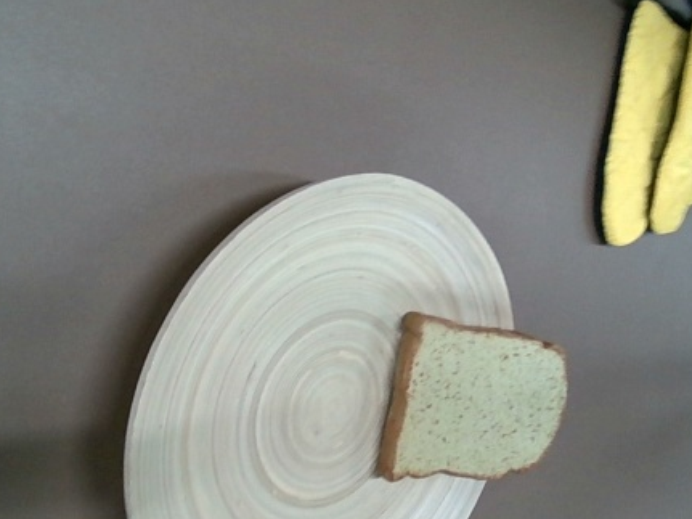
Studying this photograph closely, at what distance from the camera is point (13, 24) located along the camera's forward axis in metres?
0.270

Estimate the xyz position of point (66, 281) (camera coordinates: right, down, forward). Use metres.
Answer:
(-0.134, 0.011, 0.294)

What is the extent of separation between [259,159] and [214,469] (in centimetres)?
17.7

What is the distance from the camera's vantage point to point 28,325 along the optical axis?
0.283 meters

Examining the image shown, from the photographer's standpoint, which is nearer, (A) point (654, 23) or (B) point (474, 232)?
(B) point (474, 232)

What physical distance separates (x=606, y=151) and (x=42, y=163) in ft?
1.636

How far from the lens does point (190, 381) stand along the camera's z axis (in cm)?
31.2

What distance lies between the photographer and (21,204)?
27.7 cm

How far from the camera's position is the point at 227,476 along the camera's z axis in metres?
0.346

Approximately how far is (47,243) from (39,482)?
0.388ft

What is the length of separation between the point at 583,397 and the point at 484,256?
11.13 inches

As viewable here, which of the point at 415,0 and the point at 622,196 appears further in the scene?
the point at 622,196

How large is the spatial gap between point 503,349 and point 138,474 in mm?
262

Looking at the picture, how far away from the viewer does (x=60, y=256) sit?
290mm

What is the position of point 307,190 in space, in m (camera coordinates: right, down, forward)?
(-0.020, -0.036, 0.329)

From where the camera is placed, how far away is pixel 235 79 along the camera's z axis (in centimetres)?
34.2

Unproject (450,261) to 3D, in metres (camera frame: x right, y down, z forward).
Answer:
(0.070, 0.002, 0.427)

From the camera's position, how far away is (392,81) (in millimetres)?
417

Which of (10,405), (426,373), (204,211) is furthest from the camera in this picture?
(426,373)

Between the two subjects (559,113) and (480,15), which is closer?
(480,15)

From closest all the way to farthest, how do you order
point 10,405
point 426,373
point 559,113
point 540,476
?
point 10,405 → point 426,373 → point 559,113 → point 540,476

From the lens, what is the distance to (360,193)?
36.0cm

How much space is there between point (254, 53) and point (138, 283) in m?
0.140
